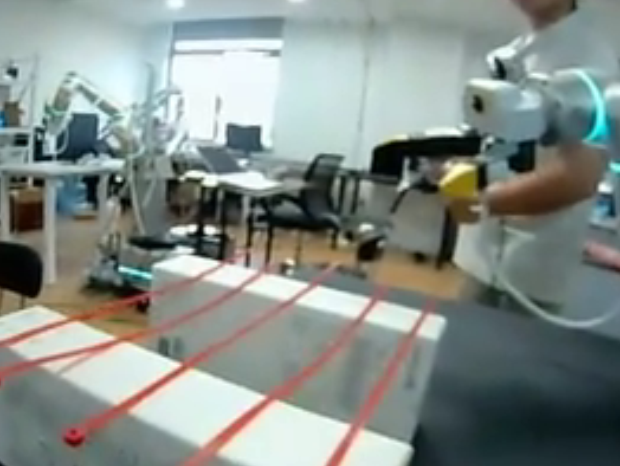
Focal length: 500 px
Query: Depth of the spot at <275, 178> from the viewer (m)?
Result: about 3.00 m
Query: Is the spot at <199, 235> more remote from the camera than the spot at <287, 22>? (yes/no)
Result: no
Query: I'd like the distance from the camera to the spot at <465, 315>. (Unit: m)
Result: about 0.82 m
